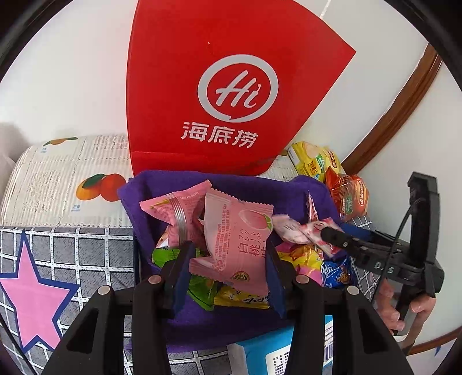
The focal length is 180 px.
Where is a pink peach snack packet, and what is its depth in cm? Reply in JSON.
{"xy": [238, 228], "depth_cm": 11.7}
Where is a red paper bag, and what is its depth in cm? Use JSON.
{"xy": [225, 81], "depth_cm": 14.3}
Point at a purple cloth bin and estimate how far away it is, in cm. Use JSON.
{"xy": [196, 328], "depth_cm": 15.8}
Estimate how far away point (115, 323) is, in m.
0.05
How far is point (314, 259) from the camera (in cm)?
19.4
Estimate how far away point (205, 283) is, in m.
0.16
